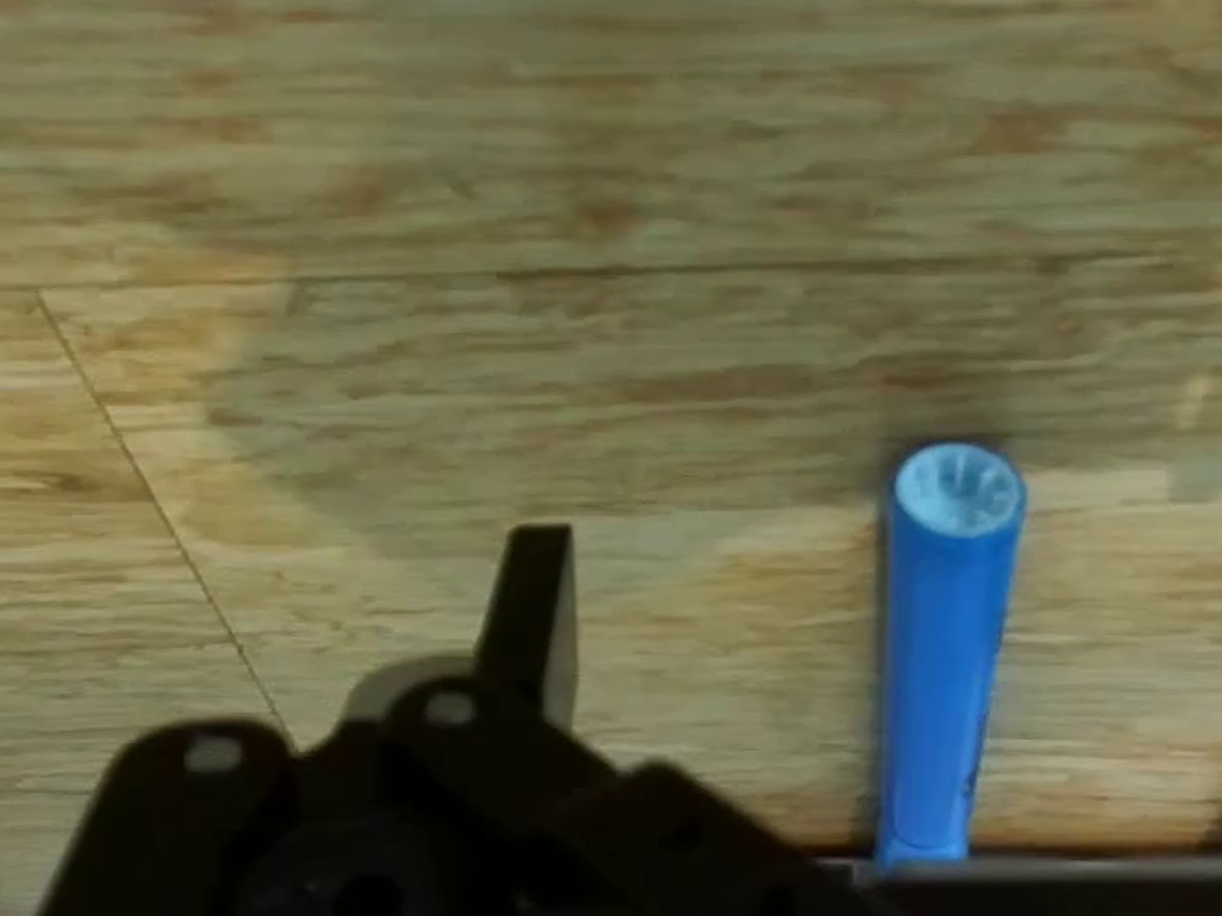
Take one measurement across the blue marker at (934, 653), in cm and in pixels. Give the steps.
Real size ~ 1.8 cm
Opposite edges: (880, 652), (997, 655)
Size in the image = sqrt((997 - 880)**2 + (655 - 652)**2) = 117 px
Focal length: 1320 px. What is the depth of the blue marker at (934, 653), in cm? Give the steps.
Depth = focal length * real size / size in the image = 1320 * 1.8 / 117 = 20.3 cm
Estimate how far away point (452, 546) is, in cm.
20.8
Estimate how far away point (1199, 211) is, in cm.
15.3
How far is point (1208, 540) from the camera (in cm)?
19.5
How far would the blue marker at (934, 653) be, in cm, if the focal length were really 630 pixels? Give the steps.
Depth = focal length * real size / size in the image = 630 * 1.8 / 117 = 9.7 cm
